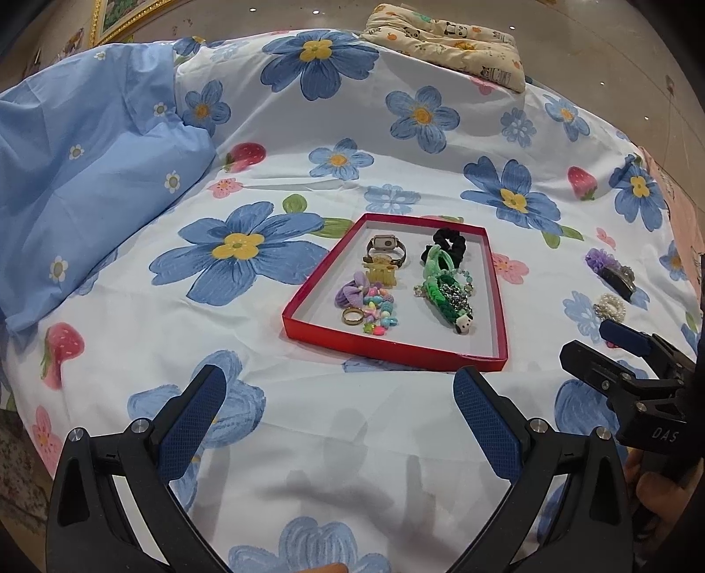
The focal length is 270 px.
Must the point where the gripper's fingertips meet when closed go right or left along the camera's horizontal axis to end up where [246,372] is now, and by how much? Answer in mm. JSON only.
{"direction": "left", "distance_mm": 64}

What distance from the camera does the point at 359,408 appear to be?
0.507ft

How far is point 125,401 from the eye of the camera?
166 millimetres

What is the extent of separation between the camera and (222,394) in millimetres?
99

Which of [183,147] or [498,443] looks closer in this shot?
[498,443]

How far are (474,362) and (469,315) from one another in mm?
72

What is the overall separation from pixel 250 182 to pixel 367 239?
325 millimetres

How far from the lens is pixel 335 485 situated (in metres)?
0.12

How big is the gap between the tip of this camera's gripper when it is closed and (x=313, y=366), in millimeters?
76

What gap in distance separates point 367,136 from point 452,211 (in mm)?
265

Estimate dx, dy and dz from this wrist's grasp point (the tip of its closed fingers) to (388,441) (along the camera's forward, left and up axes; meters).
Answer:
(0.006, -0.028, -0.052)

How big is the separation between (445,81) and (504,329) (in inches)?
23.18

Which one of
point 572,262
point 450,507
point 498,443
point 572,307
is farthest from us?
point 572,262

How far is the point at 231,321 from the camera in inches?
10.55

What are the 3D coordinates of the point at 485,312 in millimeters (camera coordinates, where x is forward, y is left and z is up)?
(277, -165, -26)

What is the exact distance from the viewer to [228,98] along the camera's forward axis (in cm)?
52.6

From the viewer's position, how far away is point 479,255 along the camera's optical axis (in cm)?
37.8

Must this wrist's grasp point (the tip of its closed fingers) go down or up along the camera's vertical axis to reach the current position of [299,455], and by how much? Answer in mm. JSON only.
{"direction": "down", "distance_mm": 57}

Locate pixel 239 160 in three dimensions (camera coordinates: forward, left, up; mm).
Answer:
(603, 254, 330)

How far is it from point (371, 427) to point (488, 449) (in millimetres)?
83

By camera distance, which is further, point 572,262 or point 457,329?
point 572,262

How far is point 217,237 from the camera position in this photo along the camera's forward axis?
0.41m

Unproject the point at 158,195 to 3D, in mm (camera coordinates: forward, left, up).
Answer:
(454, 380, 197)

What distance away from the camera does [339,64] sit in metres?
0.46

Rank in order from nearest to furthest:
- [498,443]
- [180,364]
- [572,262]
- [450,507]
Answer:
[498,443] → [450,507] → [180,364] → [572,262]

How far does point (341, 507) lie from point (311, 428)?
0.05 meters

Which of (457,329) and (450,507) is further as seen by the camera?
(457,329)
